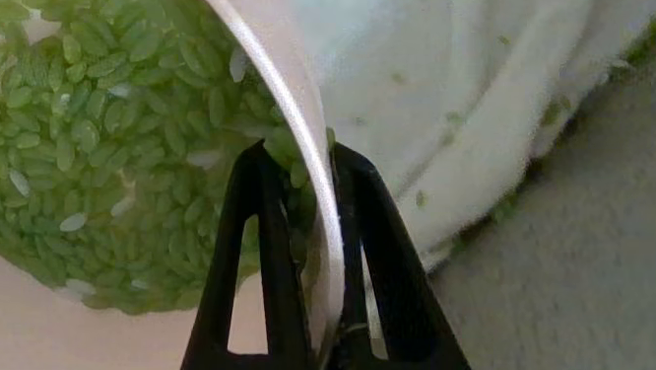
which one closer to camera, the spot at pixel (x=641, y=338) or the spot at pixel (x=469, y=304)?
=> The spot at pixel (x=641, y=338)
Report the depth value at the spot at pixel (x=559, y=10). In centimeters, please.
=> 31.0 cm
I need to know: is the spot at pixel (x=646, y=194) nearer the camera than the spot at pixel (x=382, y=88) is? Write 1 for yes and 0 for no.
=> 1
Tell me how far into the scene the spot at pixel (x=588, y=275) sits, measured from the camera. In centimeters, please.
=> 24.9 cm
what depth is the spot at pixel (x=552, y=15) at
In centimeters, please.
=> 31.1 cm
